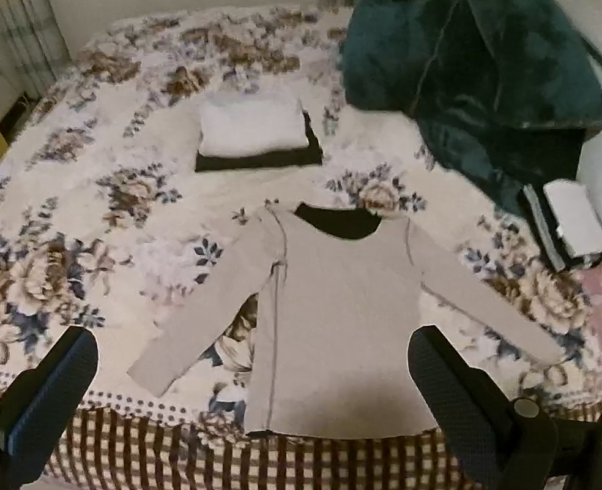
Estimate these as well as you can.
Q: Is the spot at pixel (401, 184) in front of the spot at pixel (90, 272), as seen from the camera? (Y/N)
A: N.
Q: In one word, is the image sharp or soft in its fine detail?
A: Soft
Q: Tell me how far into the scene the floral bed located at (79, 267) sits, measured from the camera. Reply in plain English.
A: The depth is 66 centimetres.
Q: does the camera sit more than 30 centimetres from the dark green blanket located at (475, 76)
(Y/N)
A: Y.
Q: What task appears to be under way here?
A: The robot or gripper appears to be folding clothes.
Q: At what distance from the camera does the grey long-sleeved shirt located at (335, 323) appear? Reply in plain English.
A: Approximately 64 centimetres.
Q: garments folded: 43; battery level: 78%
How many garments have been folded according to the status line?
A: The status line says 43 garments have been folded.
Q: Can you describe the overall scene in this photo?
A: A pale long-sleeved top lies spread out on a floral-patterned cover with a checked border. Folded white and dark items sit behind it and at the right, and a dark green plush fabric is bunched in the upper right. Two dark gripper parts reach in from the lower left and lower right.
